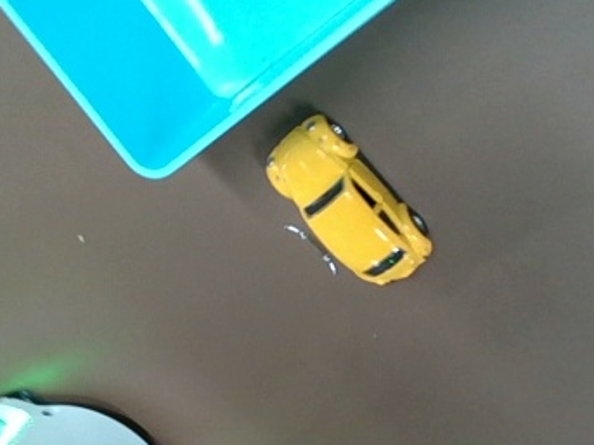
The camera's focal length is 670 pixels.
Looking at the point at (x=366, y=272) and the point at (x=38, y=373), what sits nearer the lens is the point at (x=366, y=272).
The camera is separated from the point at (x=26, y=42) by 0.402 m.
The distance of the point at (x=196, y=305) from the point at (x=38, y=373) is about 0.153 m.
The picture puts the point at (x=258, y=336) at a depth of 0.447 m.
